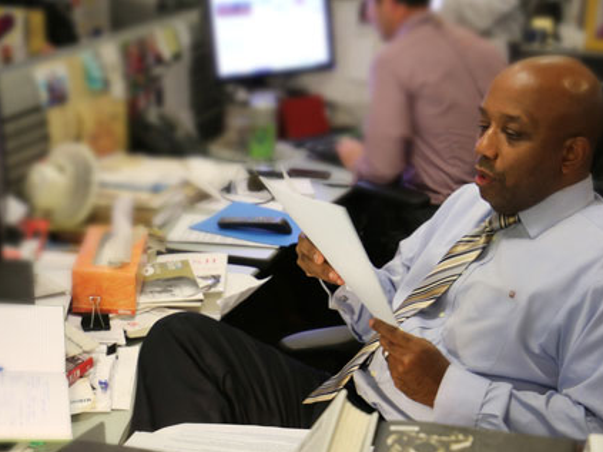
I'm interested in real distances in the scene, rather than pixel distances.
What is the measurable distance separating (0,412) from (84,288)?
26 cm

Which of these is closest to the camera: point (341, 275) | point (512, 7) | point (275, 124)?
point (341, 275)

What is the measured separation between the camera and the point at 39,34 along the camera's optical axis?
9.08ft

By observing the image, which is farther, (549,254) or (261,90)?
(261,90)

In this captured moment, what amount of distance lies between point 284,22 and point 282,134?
37 cm

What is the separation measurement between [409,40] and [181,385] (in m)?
1.22

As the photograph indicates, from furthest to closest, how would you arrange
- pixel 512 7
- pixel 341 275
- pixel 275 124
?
pixel 512 7, pixel 275 124, pixel 341 275

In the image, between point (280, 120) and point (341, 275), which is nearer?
point (341, 275)

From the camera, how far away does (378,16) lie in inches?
103

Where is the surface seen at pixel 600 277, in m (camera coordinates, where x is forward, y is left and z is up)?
(0.98, -0.32, -0.05)

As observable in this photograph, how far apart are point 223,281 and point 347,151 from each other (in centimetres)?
80

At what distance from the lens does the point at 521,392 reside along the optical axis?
3.26 ft

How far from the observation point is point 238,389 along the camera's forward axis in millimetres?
1106

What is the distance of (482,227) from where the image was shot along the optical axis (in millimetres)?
1051

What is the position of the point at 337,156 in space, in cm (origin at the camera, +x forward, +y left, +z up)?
(192, -7, 14)

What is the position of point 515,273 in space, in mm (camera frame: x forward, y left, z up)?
(1023, -233, -51)

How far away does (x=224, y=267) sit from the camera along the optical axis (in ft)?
3.69

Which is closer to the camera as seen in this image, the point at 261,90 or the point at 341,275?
the point at 341,275

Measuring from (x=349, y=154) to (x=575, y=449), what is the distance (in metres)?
1.06

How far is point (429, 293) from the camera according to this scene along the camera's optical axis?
3.49 ft

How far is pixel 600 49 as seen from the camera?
3.13 meters

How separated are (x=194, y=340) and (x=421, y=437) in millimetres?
362

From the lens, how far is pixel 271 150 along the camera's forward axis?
2.31 m
